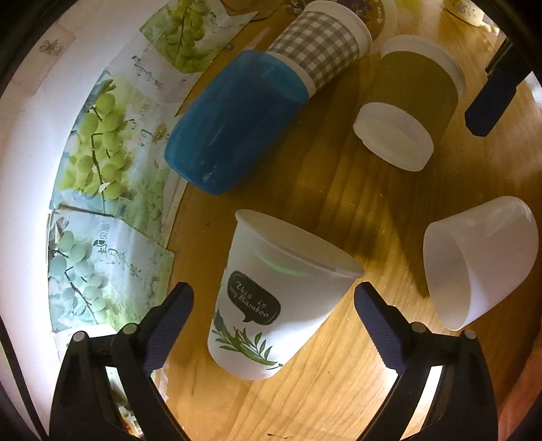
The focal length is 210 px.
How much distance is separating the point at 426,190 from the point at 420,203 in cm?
1.1

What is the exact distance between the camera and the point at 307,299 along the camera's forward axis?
0.253 ft

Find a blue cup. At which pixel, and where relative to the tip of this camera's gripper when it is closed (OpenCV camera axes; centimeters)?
(230, 119), offset (-2.5, -10.1, -1.6)

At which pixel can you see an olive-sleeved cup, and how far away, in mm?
(413, 88), 76 mm

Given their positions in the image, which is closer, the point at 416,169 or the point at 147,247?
the point at 416,169

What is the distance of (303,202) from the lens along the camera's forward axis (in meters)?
0.147

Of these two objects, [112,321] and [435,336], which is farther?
[112,321]

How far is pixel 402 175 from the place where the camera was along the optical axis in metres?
0.127

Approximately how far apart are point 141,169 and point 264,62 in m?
0.185

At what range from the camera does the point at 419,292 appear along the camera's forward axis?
0.114 m

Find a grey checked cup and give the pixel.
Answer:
(322, 41)

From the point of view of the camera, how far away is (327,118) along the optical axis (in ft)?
0.488

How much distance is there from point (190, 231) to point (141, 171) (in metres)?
0.113

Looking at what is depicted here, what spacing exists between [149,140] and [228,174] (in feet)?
0.535

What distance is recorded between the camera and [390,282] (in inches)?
4.82

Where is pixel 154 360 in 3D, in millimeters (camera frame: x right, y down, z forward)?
(-46, 53, 60)

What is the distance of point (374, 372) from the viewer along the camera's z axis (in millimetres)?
115

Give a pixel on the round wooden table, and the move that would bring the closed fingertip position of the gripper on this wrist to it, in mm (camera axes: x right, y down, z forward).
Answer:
[325, 400], offset (44, 107, -9)

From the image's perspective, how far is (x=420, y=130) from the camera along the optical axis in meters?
0.080

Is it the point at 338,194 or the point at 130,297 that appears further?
the point at 130,297

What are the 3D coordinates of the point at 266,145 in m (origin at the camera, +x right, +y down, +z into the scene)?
(-0.004, -0.058, 0.139)
